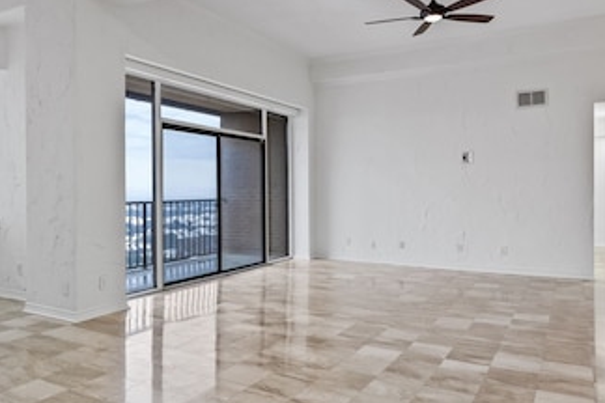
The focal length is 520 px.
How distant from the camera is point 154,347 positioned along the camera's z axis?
3805 millimetres

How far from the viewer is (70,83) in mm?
4420

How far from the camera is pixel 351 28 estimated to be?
688 cm

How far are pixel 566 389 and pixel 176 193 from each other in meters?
4.42

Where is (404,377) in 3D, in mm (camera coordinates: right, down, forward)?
(613, 1086, 3288)

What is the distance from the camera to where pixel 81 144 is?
14.6ft

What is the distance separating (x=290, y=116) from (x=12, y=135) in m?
4.43

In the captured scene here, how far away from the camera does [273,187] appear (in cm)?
838

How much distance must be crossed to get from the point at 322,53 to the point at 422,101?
5.58ft

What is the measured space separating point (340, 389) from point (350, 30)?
16.9 feet

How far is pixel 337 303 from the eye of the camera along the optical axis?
5.39 m

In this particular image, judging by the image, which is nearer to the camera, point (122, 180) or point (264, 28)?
point (122, 180)

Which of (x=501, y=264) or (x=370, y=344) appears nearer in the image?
(x=370, y=344)

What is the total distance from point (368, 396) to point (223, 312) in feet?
7.39

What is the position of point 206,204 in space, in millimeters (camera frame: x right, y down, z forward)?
(-1277, 34, 6744)

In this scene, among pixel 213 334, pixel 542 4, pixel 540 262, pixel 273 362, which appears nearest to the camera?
pixel 273 362

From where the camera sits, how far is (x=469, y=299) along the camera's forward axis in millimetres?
5680

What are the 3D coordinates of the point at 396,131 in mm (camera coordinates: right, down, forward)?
(1419, -1084, 8182)

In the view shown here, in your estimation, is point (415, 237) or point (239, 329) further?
point (415, 237)

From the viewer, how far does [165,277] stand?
6.06m

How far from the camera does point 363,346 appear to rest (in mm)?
3933

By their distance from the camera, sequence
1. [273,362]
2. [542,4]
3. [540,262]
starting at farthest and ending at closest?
[540,262] > [542,4] > [273,362]

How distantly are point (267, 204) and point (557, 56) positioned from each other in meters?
4.44
